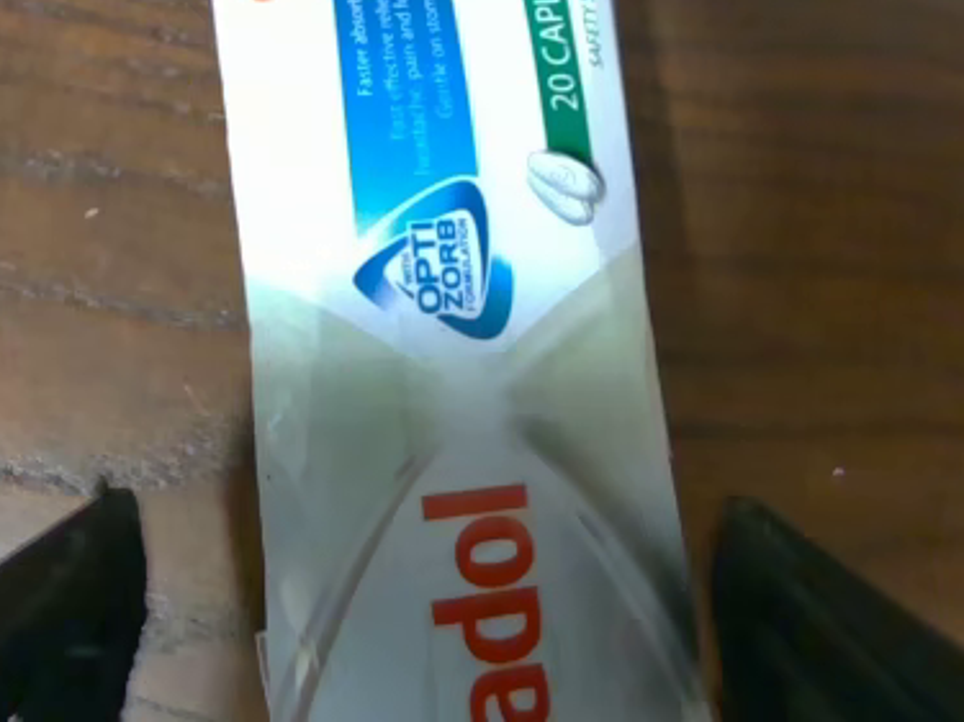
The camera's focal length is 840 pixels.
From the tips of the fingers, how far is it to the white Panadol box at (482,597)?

9 millimeters.

